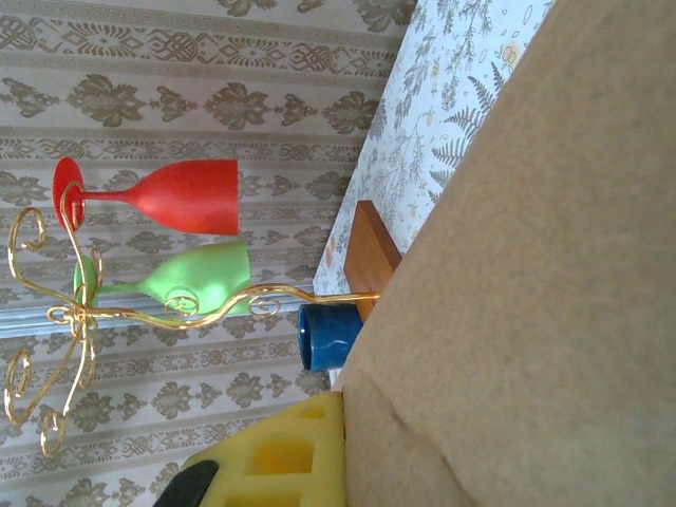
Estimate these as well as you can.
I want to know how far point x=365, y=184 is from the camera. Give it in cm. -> Roughly 53 centimetres from the viewpoint.
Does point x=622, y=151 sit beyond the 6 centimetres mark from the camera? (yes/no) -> no
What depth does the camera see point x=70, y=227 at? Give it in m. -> The camera is 0.38 metres from point x=70, y=227.
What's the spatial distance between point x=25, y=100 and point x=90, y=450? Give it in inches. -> About 23 inches.
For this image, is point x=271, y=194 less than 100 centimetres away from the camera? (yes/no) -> yes
